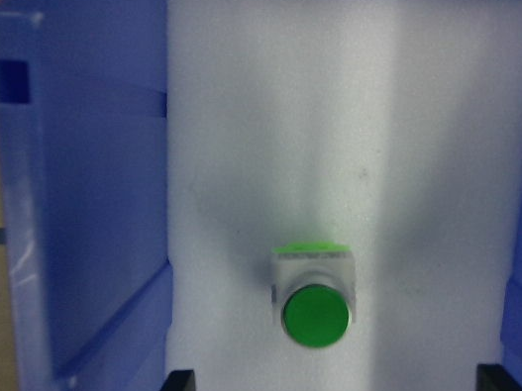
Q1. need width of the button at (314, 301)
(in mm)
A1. 27

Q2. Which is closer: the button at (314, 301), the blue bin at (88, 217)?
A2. blue bin

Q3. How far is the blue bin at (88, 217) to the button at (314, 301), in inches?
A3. 3.5

